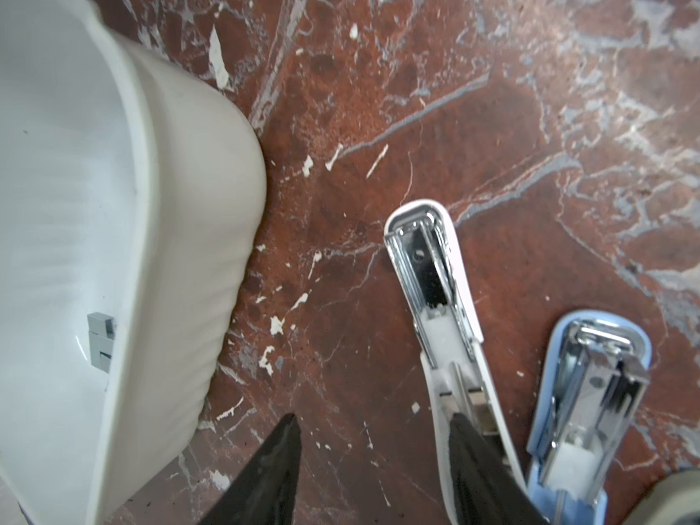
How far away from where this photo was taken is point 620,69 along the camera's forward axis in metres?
0.09

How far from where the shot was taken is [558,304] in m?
0.10

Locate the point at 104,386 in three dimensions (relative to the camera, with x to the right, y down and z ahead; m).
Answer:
(-0.184, 0.088, 0.240)

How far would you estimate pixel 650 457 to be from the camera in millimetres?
97

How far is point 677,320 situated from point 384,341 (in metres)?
0.10

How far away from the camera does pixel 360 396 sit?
0.15 meters

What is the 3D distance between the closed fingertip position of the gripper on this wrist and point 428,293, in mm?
54

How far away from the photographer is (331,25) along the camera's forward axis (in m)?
0.13

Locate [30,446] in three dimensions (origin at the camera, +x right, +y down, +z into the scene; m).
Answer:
(-0.198, 0.107, 0.203)

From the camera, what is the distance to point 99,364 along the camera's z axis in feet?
0.79

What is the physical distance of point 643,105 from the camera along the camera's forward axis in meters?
0.08

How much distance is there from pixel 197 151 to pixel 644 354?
16.5 centimetres

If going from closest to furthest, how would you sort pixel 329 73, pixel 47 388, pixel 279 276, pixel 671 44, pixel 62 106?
pixel 671 44
pixel 329 73
pixel 279 276
pixel 62 106
pixel 47 388

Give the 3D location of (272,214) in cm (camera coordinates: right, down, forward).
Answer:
(-3.9, -2.3, 15.6)

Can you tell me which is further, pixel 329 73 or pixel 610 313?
pixel 329 73

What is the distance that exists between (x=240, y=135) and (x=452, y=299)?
0.11m

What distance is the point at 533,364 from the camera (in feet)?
0.36

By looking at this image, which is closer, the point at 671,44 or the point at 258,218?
the point at 671,44

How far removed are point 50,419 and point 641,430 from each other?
329 mm

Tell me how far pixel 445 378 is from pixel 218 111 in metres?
0.14

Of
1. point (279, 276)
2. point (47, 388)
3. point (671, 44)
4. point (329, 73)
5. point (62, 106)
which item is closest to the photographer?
point (671, 44)

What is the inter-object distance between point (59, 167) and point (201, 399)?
16.1 cm

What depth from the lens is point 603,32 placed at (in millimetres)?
86

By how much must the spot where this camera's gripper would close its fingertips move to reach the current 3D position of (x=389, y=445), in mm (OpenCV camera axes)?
(12, 34, 51)

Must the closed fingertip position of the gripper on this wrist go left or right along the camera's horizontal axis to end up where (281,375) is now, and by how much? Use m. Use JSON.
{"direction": "left", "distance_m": 0.045}

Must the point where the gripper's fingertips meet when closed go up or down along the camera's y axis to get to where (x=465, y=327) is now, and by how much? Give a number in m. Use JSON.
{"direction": "up", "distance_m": 0.025}
